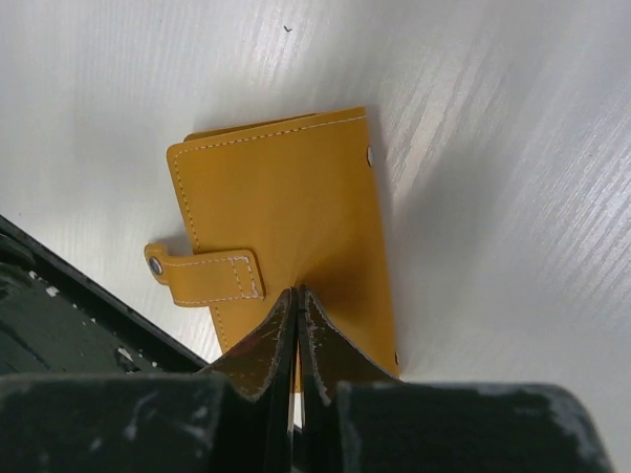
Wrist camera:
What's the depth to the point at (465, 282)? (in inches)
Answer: 5.4 in
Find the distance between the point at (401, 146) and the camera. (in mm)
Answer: 134 mm
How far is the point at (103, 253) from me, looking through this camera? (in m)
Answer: 0.216 m
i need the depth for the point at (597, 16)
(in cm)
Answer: 10.4 cm
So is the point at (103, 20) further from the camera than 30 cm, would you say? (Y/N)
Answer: N
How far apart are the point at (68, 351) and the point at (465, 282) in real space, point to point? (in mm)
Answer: 244 mm
